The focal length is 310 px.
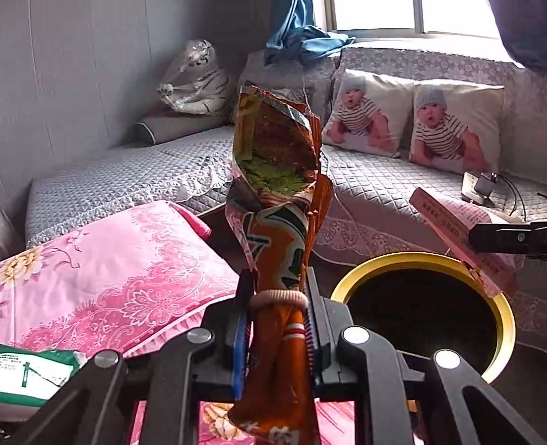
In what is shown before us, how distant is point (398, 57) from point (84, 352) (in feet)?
5.209

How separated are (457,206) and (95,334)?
16.78 inches

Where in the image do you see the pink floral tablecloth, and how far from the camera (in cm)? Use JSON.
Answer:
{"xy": [104, 274], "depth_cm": 43.6}

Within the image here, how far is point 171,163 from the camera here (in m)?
1.305

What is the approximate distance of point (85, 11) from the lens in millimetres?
1265

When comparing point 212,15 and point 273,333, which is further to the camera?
point 212,15

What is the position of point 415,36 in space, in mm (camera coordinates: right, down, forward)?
(865, -1110, 1443)

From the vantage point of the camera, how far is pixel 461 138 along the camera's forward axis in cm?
94.8

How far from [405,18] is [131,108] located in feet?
6.146

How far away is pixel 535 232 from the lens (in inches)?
5.12

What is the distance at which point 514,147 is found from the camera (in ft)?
3.003

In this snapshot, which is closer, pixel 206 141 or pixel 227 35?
pixel 206 141

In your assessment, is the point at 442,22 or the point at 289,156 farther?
the point at 442,22

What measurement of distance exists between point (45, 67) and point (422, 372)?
2046 millimetres

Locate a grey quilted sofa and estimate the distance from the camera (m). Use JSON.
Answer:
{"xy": [402, 184], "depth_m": 0.923}

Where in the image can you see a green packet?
[15, 378]

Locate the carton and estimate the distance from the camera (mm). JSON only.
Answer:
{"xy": [456, 239], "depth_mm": 181}

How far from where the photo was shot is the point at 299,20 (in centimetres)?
164.1

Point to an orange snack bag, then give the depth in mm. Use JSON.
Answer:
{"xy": [278, 234], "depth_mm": 102}

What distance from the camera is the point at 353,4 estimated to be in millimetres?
1668

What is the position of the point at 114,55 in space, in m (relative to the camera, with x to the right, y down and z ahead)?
(-1.022, -1.032, 1.530)

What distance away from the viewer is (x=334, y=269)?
1181 millimetres
